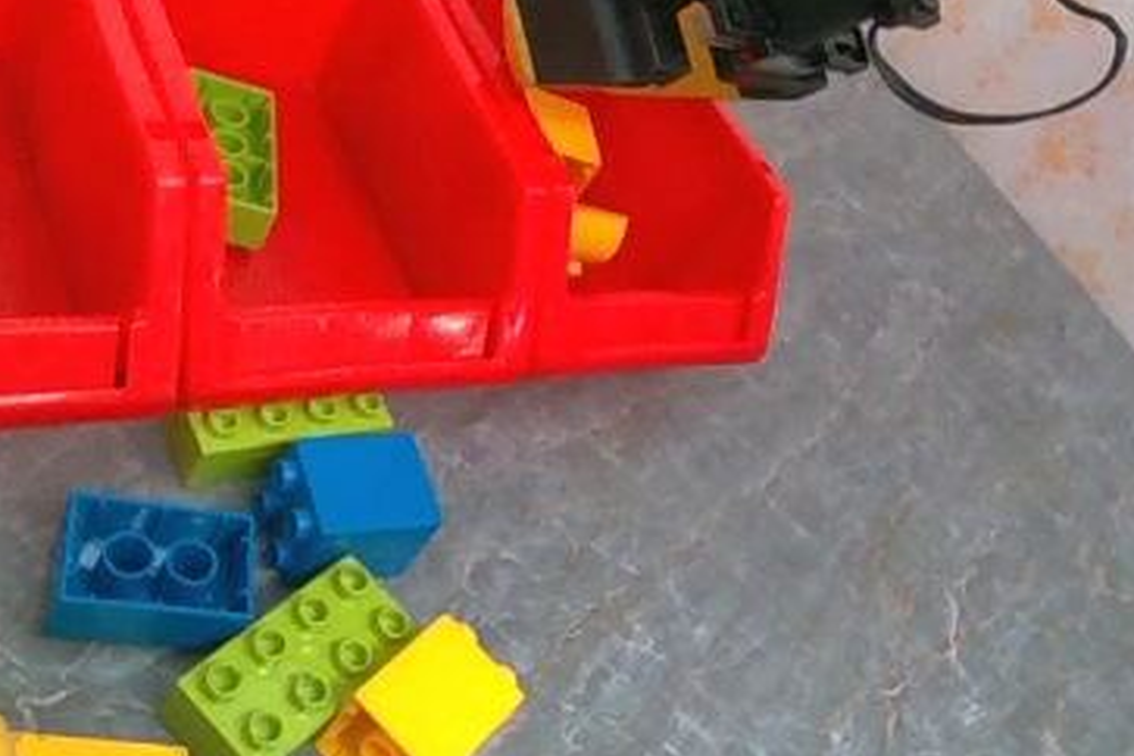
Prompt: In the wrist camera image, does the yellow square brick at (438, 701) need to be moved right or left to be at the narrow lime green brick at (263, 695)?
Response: Left

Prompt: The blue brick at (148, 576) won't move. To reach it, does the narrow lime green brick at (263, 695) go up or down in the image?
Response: Up

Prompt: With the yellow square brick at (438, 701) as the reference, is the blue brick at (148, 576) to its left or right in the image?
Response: Left

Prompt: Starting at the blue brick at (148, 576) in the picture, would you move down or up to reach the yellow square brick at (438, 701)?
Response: Down

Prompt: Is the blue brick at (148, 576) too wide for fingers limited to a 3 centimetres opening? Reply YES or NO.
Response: YES

